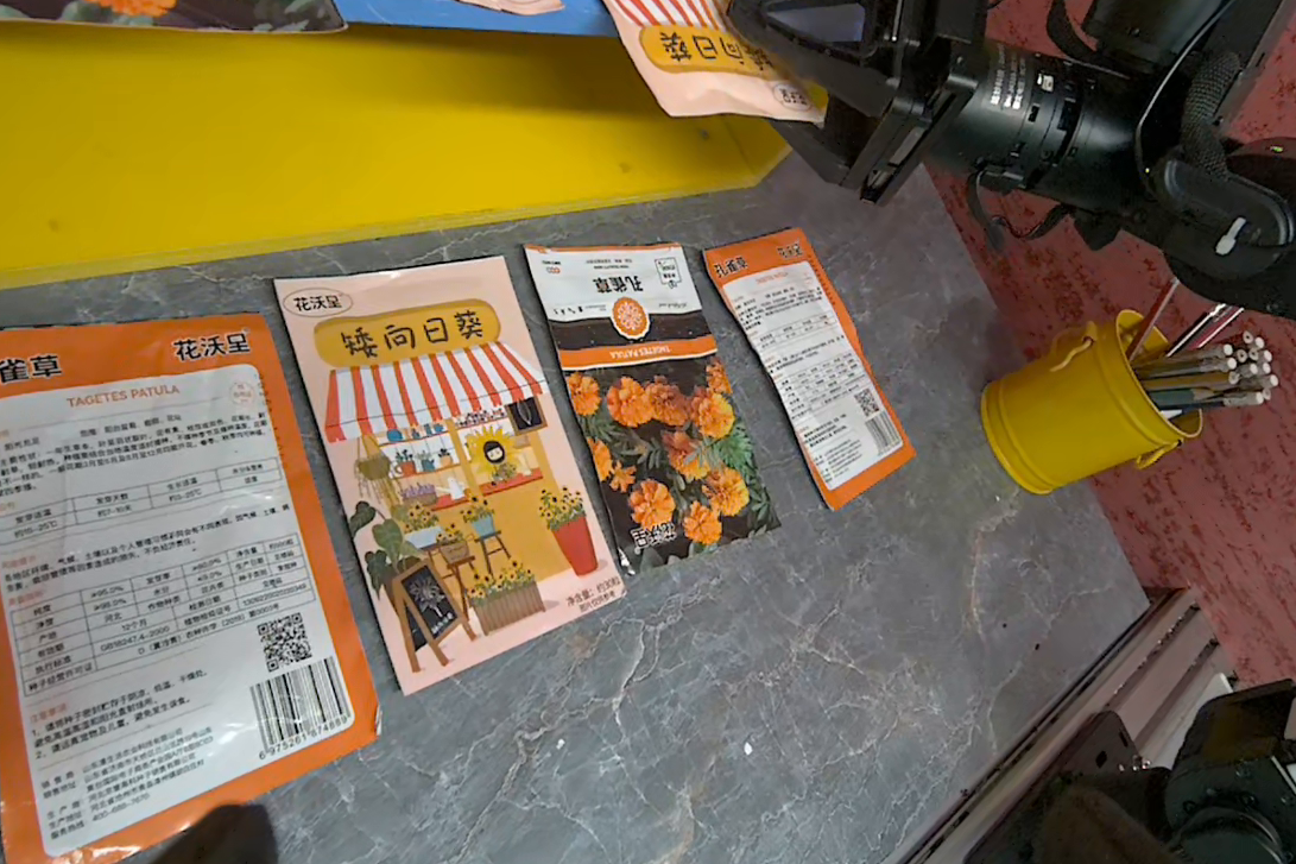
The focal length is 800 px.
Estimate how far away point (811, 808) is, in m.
0.395
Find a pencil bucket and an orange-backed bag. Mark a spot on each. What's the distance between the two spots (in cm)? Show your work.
Pencil bucket: pixel (1072, 421), depth ≈ 57.3 cm
Orange-backed bag: pixel (169, 623), depth ≈ 27.5 cm
Difference across the image ≈ 46.8 cm
Depth difference = 57.3 - 27.5 = 29.8 cm
Total distance = sqrt(difference across the image^2 + depth difference^2) = sqrt(46.8^2 + 29.8^2) = 55.5 cm
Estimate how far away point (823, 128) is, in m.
0.384
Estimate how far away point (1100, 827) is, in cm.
8.4
